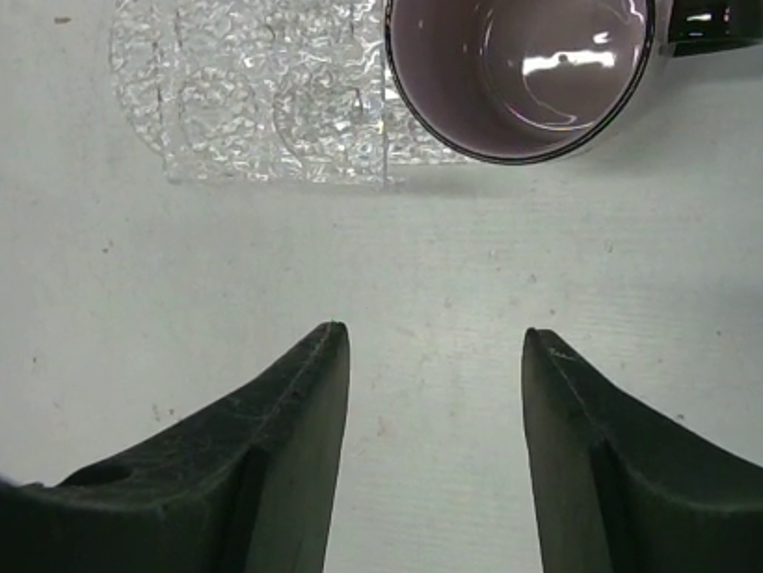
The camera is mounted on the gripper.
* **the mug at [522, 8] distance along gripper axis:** 19.4 centimetres
